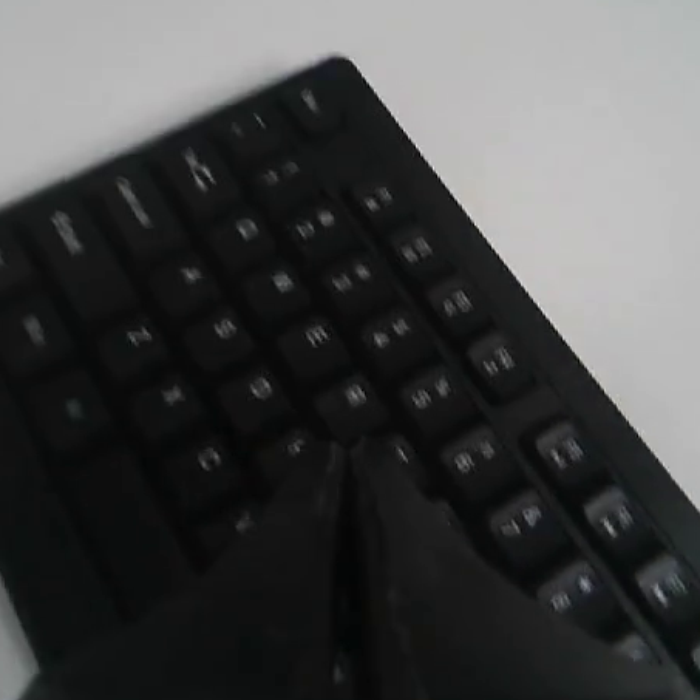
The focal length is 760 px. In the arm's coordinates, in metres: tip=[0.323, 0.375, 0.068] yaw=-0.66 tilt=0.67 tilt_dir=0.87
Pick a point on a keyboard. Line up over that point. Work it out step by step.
Keyboard: pixel (266, 282)
Where the gripper would land: (324, 548)
Gap right in the picture: about -0.017 m
Gap up in the picture: about 0.066 m
Picture right, in the arm's axes = (cos(yaw), sin(yaw)) = (cos(-0.66), sin(-0.66)) = (0.790, -0.613)
Picture up, in the arm's axes = (-sin(yaw), cos(yaw)) = (0.613, 0.790)
Move = gap right * picture right + gap up * picture up = -0.017 * (0.790, -0.613) + 0.066 * (0.613, 0.790) = (0.027, 0.063) m
Goal = tip + move = (0.323, 0.375) + (0.027, 0.063) = (0.350, 0.438) m
Length of the move = sqrt(0.027^2 + 0.063^2) = 0.069 m
Lined up before the move (within 0.02 m)? 0.069 >= 0.02, so no
